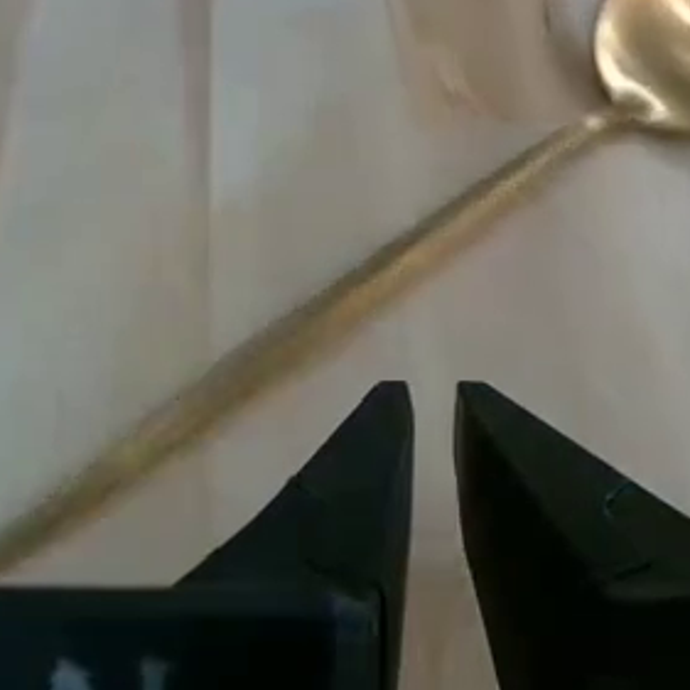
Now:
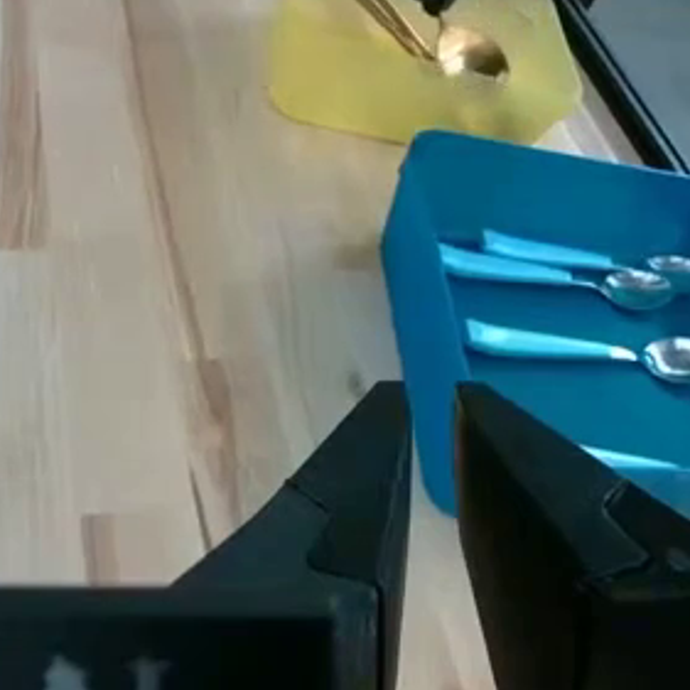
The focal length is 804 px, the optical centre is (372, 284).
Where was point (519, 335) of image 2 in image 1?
out of view
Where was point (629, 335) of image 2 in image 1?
out of view
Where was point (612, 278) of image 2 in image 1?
out of view
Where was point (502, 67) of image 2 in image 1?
out of view
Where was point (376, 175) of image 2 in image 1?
out of view
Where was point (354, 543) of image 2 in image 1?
on the gripper
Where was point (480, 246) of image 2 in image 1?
out of view
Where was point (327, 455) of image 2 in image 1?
on the gripper
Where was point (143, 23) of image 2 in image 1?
out of view
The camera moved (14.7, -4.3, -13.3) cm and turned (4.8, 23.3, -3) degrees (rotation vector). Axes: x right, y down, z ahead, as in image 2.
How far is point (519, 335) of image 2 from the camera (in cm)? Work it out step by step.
In image 1: out of view, so can't triangulate
Estimated depth ≈ 41.5 cm
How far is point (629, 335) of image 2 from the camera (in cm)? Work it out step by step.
In image 1: out of view, so can't triangulate
Estimated depth ≈ 45.9 cm
